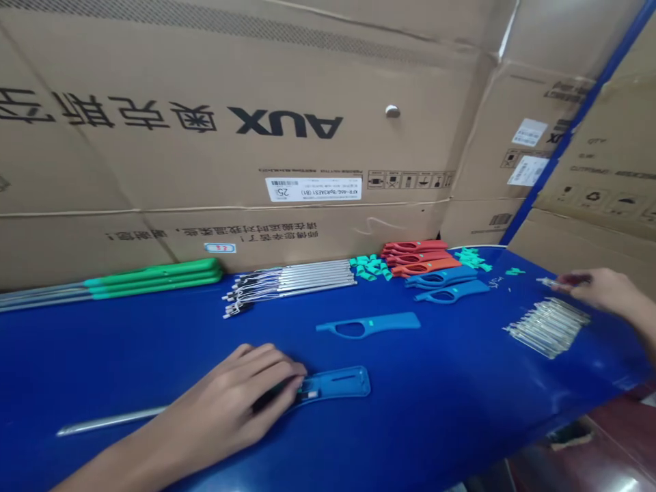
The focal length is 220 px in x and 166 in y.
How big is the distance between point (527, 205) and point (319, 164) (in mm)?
495

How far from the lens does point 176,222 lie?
1.297 feet

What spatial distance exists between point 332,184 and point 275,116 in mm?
126

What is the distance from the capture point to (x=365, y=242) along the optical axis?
461 mm

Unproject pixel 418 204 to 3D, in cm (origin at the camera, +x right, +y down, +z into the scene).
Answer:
(17.6, -10.8, 40.0)

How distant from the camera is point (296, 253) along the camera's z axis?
0.460 m

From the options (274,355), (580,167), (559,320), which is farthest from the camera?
(580,167)

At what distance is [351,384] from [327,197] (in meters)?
0.337

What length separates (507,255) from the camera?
529 mm

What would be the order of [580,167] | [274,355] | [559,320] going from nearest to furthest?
1. [274,355]
2. [559,320]
3. [580,167]

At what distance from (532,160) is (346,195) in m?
0.407

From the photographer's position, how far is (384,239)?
46.2 centimetres

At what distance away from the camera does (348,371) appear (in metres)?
0.259

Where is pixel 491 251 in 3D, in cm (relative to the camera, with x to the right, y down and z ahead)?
(48.1, 2.0, 56.2)

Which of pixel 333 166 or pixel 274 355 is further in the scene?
pixel 333 166

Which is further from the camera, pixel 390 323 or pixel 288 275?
pixel 288 275

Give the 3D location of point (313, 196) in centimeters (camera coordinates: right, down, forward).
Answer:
(-2.1, -10.6, 37.1)

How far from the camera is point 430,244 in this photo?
45.3cm

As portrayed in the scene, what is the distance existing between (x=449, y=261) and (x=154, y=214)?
1.658 feet

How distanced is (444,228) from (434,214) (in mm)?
74

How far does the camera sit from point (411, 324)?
1.007ft

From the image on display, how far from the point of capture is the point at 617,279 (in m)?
0.212

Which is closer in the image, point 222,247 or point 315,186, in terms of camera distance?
point 315,186
